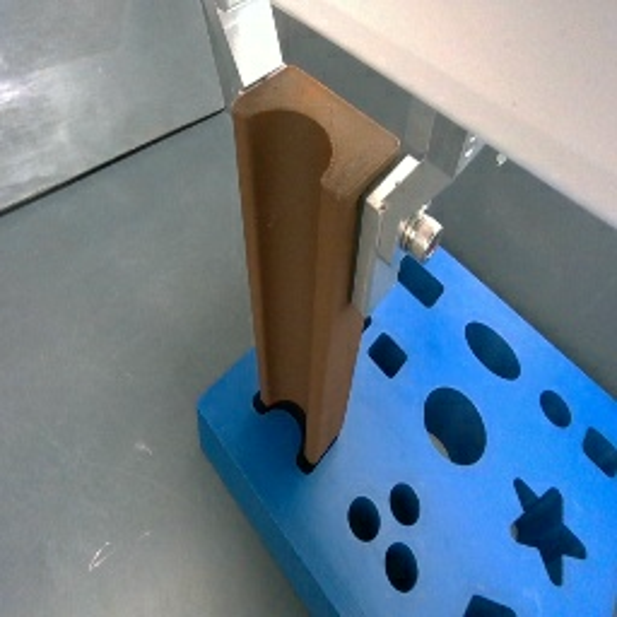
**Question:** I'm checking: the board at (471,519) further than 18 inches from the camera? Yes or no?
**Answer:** No.

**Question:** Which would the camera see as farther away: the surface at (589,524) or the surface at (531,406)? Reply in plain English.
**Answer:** My answer is the surface at (531,406).

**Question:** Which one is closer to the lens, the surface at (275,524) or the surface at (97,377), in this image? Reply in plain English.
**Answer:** The surface at (275,524) is the nearer one.

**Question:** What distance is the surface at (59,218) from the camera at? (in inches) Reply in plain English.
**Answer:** Roughly 14.1 inches from the viewpoint.

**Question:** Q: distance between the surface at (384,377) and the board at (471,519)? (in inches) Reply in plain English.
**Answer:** About 3.2 inches apart.

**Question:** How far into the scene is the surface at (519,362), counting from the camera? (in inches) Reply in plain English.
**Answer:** Looks like 11.2 inches.

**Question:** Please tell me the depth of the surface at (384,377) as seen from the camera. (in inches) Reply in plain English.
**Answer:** 10.2 inches, roughly.

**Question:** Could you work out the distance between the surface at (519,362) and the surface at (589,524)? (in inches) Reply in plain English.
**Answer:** Around 3.5 inches.

